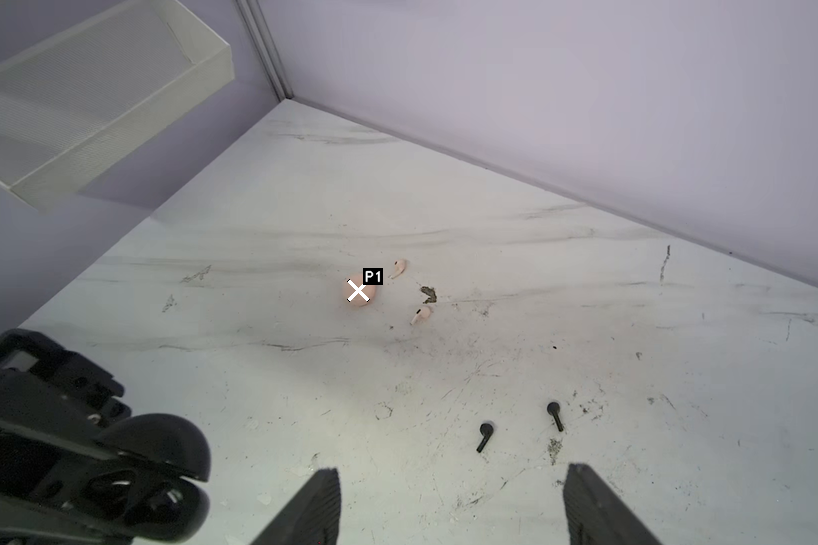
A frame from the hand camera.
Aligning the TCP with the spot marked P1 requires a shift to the left.
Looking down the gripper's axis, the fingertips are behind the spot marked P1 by 38 cm.
